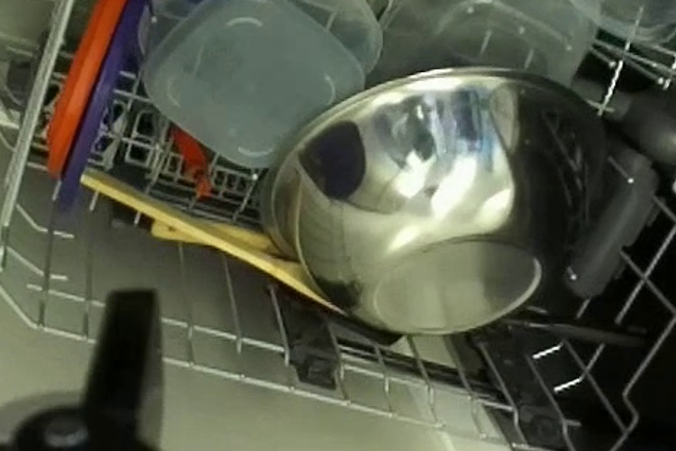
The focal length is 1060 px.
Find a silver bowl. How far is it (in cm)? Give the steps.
Location: (432, 191)
Endpoints: (262, 200), (600, 200)
Apparent size = 600 − 262 = 338 px
Actual size ≈ 27.5 cm
Distance from the camera = focal length × actual size ÷ apparent size = 1060 × 27.5 ÷ 338 = 86.2 cm
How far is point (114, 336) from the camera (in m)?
0.142
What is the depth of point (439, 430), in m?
0.921
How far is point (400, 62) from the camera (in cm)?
80.4
